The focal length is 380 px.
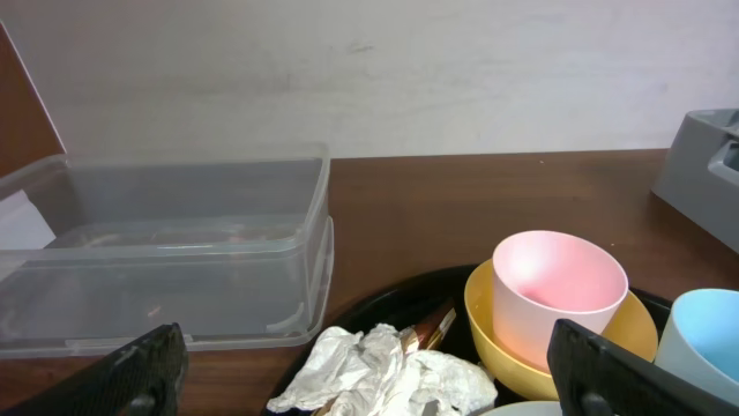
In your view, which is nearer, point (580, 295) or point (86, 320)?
point (580, 295)

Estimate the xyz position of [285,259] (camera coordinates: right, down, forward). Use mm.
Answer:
(-57, 33, 251)

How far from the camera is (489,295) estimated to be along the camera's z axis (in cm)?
28.0

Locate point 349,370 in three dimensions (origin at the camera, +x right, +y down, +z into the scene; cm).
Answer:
(-1.3, 10.1, 23.4)

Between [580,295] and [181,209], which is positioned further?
[181,209]

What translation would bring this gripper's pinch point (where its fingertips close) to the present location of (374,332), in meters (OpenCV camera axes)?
(0.004, 0.055, 0.176)

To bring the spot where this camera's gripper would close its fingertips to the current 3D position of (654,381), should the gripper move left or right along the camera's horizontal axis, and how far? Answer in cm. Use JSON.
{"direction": "right", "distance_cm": 4.9}

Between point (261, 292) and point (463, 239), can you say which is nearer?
point (261, 292)

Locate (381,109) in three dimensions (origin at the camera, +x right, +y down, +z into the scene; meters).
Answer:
(0.018, -0.156, 0.584)

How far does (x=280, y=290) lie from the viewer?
27.4cm

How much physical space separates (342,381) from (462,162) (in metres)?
0.434

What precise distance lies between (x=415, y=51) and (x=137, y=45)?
0.404 meters

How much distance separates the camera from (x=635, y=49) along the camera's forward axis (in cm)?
53.4

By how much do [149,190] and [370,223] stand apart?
0.839ft

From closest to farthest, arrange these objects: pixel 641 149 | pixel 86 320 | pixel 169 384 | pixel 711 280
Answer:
pixel 169 384, pixel 86 320, pixel 711 280, pixel 641 149

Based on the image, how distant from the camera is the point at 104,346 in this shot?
304mm

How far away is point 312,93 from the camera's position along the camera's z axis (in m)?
0.573

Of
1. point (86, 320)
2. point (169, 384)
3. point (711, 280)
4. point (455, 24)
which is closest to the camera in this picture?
point (169, 384)

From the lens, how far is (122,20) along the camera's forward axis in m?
0.526

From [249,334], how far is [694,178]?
499 millimetres

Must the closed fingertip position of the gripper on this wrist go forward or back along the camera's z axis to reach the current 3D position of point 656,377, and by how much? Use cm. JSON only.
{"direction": "back", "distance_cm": 3.1}

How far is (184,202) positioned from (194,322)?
0.186m

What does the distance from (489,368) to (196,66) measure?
556 mm

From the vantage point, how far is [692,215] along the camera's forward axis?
0.424m

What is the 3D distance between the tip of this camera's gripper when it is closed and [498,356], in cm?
18.0

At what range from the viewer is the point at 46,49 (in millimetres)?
547

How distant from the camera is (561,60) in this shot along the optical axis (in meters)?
0.543
